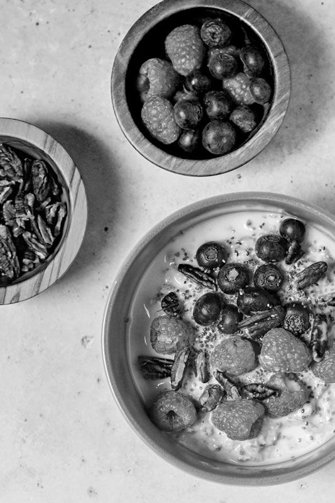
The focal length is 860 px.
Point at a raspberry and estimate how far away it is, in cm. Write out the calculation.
Location: (239, 418)
Endpoints: (212, 417), (262, 419)
Span in pixels = sqrt((262 - 212)^2 + (419 - 417)^2) = 50 px
Real span: about 2.2 cm
Distance from the camera = focal length * real span / span in pixels = 860 * 2.2 / 50 = 37.8 cm
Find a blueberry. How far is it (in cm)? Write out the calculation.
Location: (255, 300)
Endpoints: (236, 300), (278, 300)
Span in pixels = 278 - 236 = 42 px
Real span: about 1.9 cm
Distance from the camera = focal length * real span / span in pixels = 860 * 1.9 / 42 = 38.9 cm
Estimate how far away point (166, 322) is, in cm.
38.7
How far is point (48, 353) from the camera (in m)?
0.416
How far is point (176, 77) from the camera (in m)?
0.383
